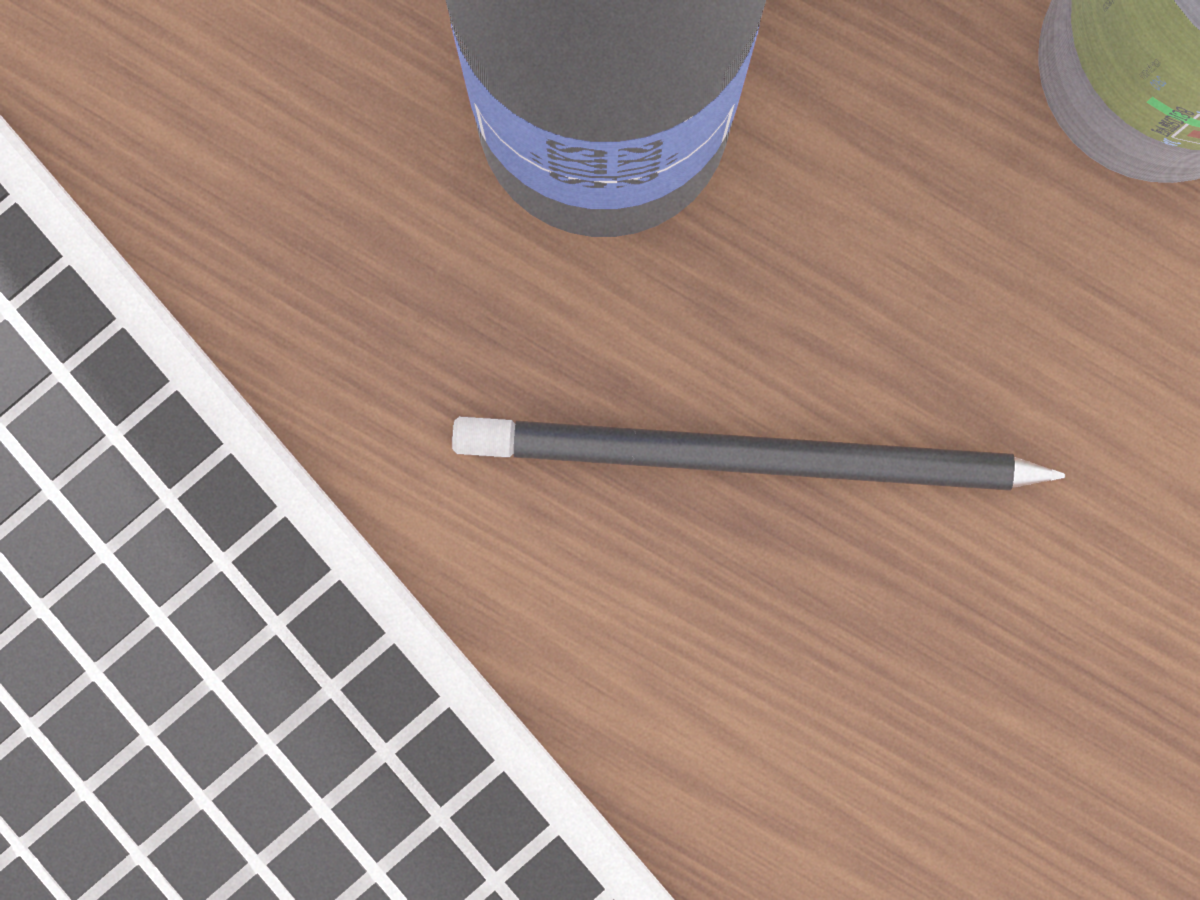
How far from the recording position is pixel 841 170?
0.57 metres

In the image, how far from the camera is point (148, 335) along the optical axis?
553mm

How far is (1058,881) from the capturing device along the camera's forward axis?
55.8 cm

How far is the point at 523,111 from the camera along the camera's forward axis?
44.6 centimetres

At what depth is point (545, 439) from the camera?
557 mm

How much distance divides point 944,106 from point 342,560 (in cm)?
17.7

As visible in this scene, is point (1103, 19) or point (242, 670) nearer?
point (1103, 19)

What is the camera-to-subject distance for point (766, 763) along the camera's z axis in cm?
56.0

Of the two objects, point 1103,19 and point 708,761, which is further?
point 708,761

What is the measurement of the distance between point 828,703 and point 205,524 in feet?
0.49

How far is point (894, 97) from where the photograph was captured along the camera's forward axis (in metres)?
0.57

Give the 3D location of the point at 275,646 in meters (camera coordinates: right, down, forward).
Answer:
(-0.073, 0.044, 0.545)

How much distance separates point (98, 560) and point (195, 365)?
0.05 meters

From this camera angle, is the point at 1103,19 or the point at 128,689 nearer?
the point at 1103,19

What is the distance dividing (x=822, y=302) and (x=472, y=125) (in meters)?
0.09

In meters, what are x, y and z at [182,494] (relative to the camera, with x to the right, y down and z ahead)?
(-0.095, 0.010, 0.547)

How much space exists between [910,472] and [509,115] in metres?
0.15

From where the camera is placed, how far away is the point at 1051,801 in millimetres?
560

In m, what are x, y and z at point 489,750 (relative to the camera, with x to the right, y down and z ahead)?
(-0.025, 0.068, 0.546)

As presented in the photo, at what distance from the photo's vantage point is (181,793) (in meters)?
0.54
